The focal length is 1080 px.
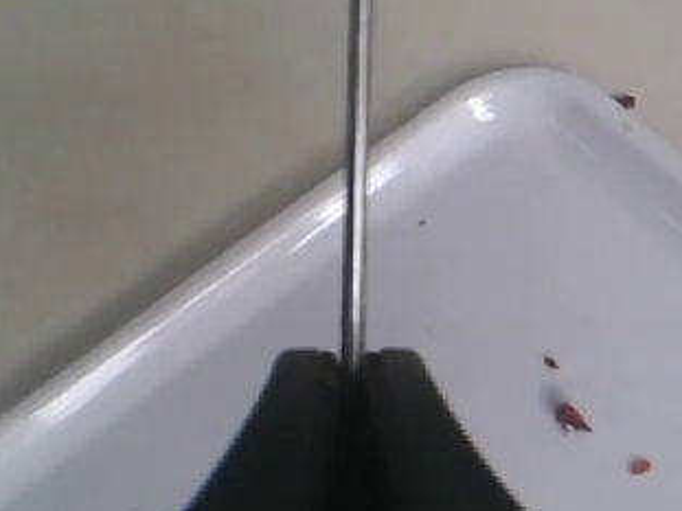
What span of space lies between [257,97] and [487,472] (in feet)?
0.870

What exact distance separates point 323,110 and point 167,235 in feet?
0.201

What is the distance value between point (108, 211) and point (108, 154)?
0.078 feet

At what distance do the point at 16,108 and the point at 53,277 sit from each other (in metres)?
0.082

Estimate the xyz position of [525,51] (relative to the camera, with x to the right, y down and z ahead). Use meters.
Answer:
(0.055, -0.061, 0.318)

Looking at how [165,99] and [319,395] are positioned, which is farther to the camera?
[165,99]

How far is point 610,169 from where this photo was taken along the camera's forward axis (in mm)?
285

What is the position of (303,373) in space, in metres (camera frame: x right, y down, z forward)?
(-0.004, 0.012, 0.109)

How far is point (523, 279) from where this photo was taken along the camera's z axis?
0.278 metres

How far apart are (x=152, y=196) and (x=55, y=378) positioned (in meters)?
0.066

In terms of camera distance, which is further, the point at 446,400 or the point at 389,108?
the point at 389,108

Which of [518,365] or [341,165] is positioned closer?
[518,365]

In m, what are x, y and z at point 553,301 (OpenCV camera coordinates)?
(0.053, 0.011, 0.272)

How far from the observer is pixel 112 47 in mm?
385

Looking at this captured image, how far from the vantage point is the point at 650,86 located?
297 millimetres

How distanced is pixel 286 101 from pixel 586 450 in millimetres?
149

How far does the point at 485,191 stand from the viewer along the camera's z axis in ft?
0.970

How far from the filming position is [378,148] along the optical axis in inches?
12.07

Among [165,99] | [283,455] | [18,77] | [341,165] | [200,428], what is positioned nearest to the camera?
[283,455]

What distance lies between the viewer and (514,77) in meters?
0.304

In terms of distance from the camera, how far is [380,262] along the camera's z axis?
0.296m

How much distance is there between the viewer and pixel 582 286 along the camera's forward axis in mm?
272

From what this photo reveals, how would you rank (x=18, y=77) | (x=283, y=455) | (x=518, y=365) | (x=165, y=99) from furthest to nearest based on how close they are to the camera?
1. (x=18, y=77)
2. (x=165, y=99)
3. (x=518, y=365)
4. (x=283, y=455)
